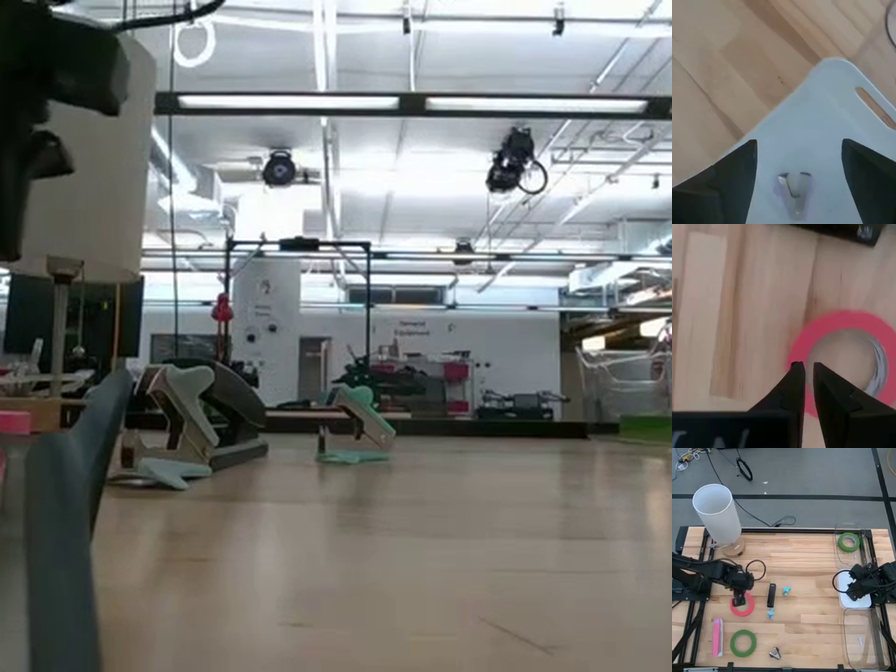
Kindly provide the distance between the surface at (838, 359) and the surface at (751, 270). In centimetres, please. -> 13.5
The surface at (859, 430) nearer to the lens than the surface at (751, 270)? Answer yes or no. -> yes
How far is it from the red-pink tape roll at (852, 357) over to the surface at (728, 340)? In centimetres, please. -> 14.0
Could you estimate how far the red-pink tape roll at (852, 357) is from the camera? In centimetres, please. -> 22.1
Is the surface at (777, 241) more than 40 cm from where the picture was taken? Answer yes or no. -> no
What's the distance from my viewpoint to the surface at (791, 357)? In centimetres, please. -> 20.6
How far does the surface at (777, 241) sit from the surface at (859, 430)? In centimetres, please. -> 20.4
